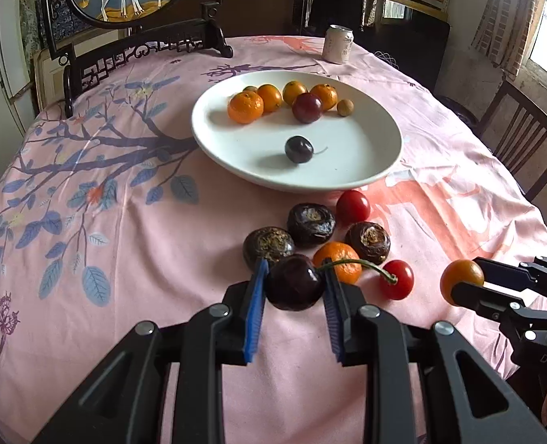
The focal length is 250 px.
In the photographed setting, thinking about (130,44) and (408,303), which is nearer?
(408,303)

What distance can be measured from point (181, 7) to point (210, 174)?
112.4 centimetres

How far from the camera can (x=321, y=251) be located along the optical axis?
0.178 metres

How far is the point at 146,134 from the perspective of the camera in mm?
285

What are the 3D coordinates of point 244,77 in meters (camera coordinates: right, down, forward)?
(-0.047, -0.213, 0.323)

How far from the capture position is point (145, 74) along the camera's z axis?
40.6cm

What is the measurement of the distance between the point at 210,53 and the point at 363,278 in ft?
1.885

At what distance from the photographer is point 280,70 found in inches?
13.41

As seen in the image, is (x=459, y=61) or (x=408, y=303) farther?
(x=459, y=61)

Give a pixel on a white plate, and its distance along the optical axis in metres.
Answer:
(354, 170), 0.256 metres

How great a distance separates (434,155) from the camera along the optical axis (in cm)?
29.4

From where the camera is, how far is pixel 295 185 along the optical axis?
0.200 m

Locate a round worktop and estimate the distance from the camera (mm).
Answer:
(90, 227), 200 mm

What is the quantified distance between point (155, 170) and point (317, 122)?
212 mm

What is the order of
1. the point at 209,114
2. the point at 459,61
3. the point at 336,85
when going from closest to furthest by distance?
the point at 209,114 → the point at 336,85 → the point at 459,61

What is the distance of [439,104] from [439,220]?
0.343 m

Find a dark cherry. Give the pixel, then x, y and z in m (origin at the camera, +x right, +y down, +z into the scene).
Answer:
[293, 282], at (0.008, 0.027, 0.109)

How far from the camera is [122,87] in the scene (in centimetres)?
36.7

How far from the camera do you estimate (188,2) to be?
75.8 centimetres

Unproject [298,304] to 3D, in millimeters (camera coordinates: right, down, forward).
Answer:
(11, 38, 110)
